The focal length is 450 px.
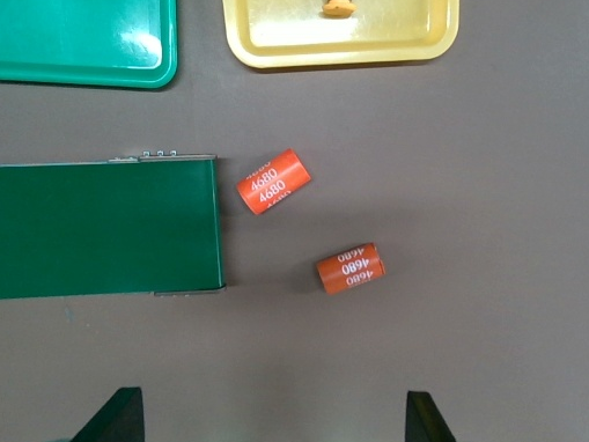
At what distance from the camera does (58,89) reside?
0.533 metres

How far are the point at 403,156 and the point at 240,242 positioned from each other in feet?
0.783

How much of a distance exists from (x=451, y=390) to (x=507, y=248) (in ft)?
0.760

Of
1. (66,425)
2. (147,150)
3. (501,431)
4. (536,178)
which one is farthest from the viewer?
(501,431)

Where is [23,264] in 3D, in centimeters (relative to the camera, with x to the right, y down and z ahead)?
(-30.3, 4.9, 50.6)

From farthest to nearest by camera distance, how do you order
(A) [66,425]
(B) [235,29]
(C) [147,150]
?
(A) [66,425] → (C) [147,150] → (B) [235,29]

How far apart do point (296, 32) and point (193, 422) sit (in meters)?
0.549

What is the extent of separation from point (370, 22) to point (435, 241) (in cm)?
29.0

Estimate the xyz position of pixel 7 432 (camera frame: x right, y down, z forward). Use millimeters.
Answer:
(-408, 300, 632)

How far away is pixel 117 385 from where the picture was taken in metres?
0.625

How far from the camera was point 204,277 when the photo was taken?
1.721ft

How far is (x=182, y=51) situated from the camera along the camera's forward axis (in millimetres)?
533

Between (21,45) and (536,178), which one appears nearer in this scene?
(21,45)

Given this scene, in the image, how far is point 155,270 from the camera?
518mm

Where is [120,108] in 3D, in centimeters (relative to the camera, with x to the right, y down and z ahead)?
(-20.6, -13.4, 54.2)

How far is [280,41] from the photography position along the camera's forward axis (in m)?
0.534

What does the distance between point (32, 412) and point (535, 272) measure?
739 mm

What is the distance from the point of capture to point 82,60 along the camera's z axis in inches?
20.77

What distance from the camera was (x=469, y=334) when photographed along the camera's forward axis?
0.639 metres

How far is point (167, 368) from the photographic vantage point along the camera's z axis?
0.623 meters

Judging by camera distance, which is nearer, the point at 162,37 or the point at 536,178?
the point at 162,37

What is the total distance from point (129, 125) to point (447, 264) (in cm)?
45.1

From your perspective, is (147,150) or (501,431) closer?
(147,150)
